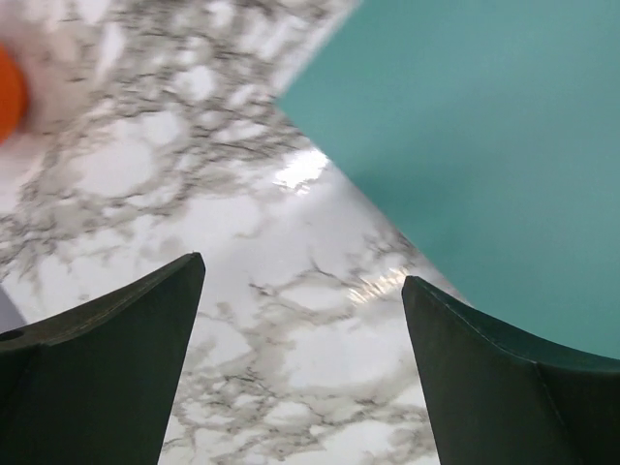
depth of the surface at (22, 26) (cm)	27.8
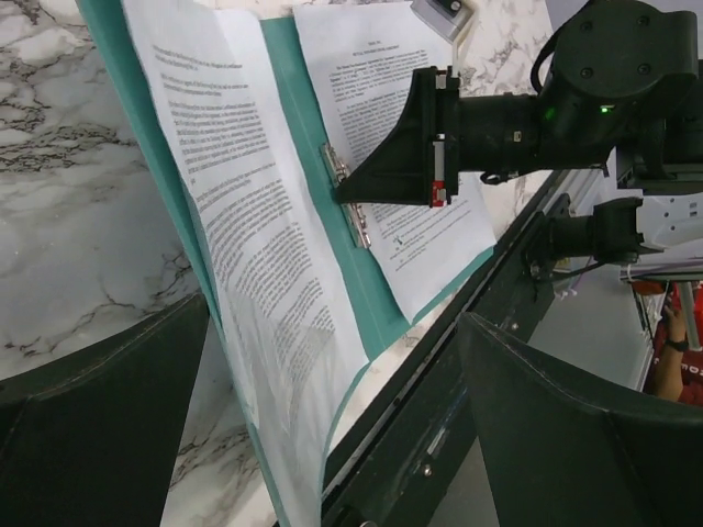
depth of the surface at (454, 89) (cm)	29.3
